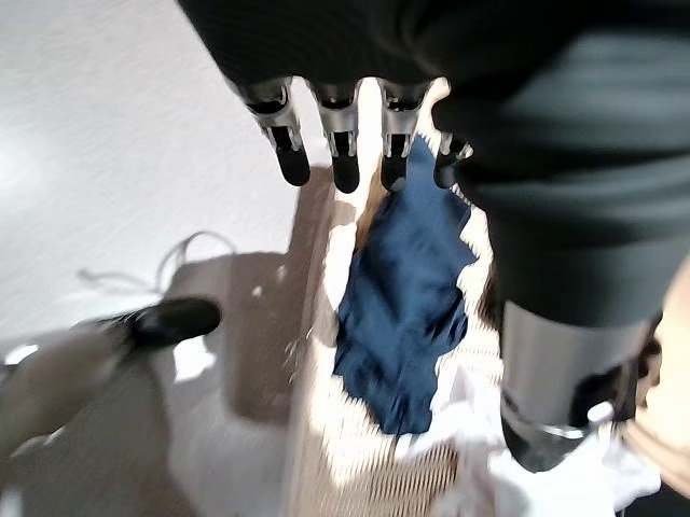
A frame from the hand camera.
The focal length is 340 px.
**So which is further, the spot at pixel (x=390, y=491) or the spot at pixel (x=594, y=260)?**
That would be the spot at pixel (x=390, y=491).

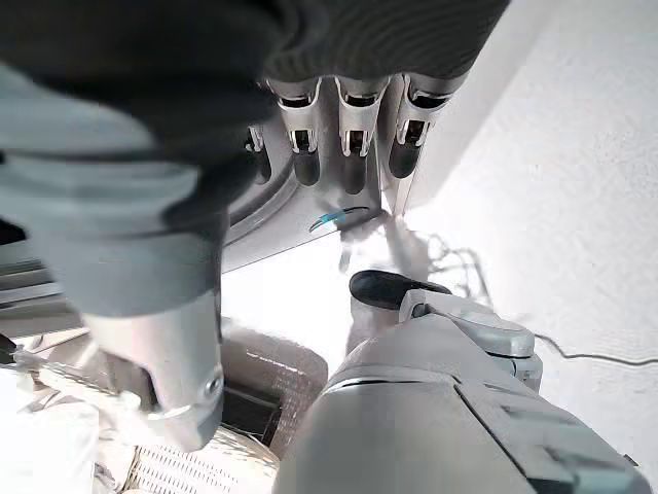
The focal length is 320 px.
**So which is further, the spot at pixel (x=262, y=260) or the spot at pixel (x=553, y=415)?**
That would be the spot at pixel (x=262, y=260).

